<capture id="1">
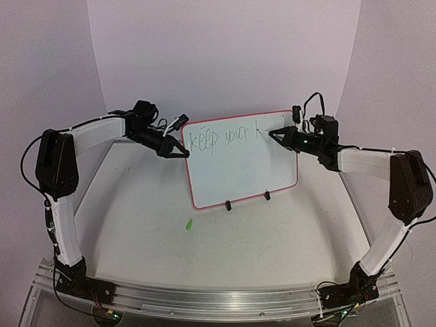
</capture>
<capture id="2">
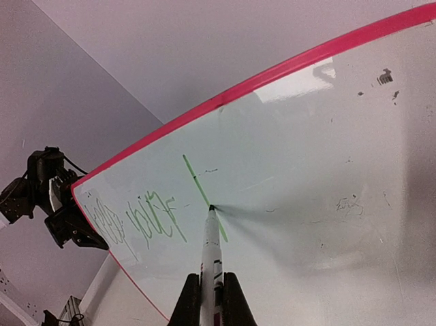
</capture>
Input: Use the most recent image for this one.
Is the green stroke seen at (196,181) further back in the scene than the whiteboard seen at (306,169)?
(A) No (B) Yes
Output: B
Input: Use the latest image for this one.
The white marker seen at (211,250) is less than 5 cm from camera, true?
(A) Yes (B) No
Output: B
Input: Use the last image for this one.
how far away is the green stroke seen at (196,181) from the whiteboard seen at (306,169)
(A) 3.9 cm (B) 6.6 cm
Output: B
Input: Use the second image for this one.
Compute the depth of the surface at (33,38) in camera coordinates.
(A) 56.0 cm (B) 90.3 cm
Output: A
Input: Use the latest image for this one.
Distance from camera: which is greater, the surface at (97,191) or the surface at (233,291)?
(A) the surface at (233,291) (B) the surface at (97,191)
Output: B
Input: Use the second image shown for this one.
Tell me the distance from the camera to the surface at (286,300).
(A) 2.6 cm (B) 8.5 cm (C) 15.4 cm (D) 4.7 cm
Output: C
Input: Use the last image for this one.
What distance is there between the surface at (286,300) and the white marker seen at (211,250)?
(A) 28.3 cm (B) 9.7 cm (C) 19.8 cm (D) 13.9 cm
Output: B
